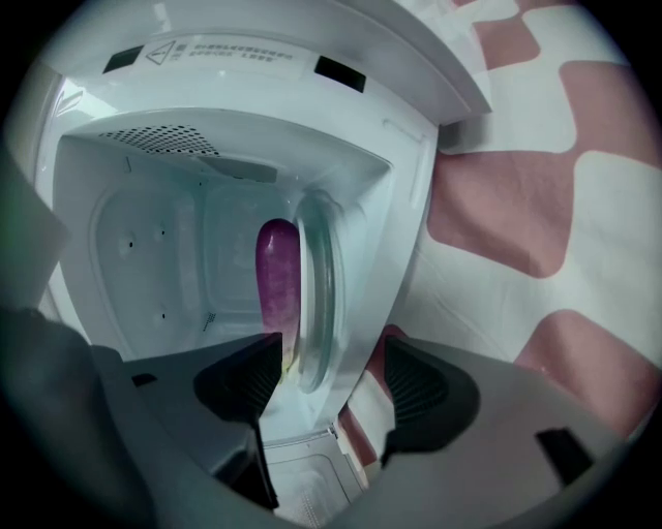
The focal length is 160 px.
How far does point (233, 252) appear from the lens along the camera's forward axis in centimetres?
27.7

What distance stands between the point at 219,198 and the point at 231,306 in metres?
0.222

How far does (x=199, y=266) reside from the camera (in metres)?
0.243

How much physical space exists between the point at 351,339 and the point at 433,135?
0.442ft

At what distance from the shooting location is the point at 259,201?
26.3 centimetres

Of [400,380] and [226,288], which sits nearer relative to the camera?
[400,380]

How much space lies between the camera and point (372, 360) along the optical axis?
127 millimetres

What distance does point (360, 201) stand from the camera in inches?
3.47

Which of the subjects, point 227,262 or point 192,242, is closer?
point 192,242

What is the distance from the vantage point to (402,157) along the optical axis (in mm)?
64

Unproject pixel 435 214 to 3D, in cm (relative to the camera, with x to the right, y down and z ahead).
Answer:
(6.8, -3.1, 8.9)

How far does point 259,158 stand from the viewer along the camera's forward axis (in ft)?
0.300

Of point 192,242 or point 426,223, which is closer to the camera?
point 426,223

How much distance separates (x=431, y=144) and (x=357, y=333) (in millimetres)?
123

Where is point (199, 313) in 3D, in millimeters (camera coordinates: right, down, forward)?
(-260, 102, 244)

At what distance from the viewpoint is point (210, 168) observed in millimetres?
135

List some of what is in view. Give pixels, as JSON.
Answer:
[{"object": "eggplant", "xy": [276, 272]}, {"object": "glass turntable", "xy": [323, 309]}]
